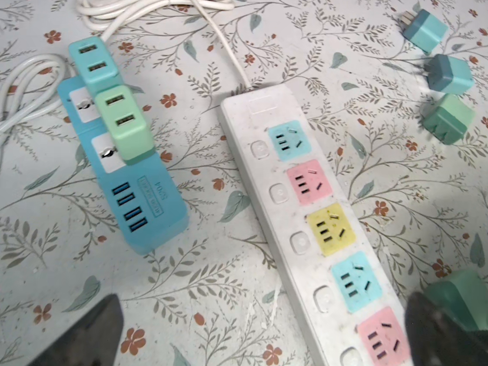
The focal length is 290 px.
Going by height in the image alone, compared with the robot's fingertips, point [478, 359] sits lower.
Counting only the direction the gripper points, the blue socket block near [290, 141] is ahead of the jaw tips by 188 mm.
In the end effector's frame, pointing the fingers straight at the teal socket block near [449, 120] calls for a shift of 218 mm to the right and 41 mm down.
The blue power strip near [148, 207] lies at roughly 229 mm from the camera.
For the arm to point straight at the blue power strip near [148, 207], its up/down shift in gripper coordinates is 57 mm down.
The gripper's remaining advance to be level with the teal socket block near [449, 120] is 248 mm.
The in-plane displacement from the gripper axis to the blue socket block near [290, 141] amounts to 29 mm to the right and 37 mm down.
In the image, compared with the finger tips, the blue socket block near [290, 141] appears higher.
